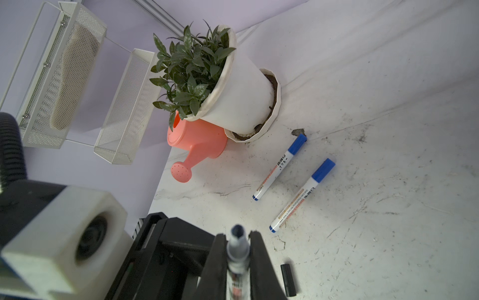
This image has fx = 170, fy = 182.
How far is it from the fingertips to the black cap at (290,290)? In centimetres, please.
Close to 20 centimetres.
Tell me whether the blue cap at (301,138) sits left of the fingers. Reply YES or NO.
NO
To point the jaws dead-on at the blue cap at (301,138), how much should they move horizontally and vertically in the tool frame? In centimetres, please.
Shift 10 centimetres to the right and 2 centimetres down.
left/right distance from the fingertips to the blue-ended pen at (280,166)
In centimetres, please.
Roughly 7 centimetres to the right.
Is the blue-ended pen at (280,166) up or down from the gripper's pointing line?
It's down in the gripper's frame.
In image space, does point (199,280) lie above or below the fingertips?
Point (199,280) appears below the fingertips in the photo.
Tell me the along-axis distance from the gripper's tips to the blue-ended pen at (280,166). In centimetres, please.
18 centimetres or so.
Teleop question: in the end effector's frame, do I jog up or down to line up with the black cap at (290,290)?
Go down.
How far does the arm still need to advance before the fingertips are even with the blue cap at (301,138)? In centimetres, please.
19 centimetres in the pointing direction.
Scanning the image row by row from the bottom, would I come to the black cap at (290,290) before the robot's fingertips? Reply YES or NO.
YES.
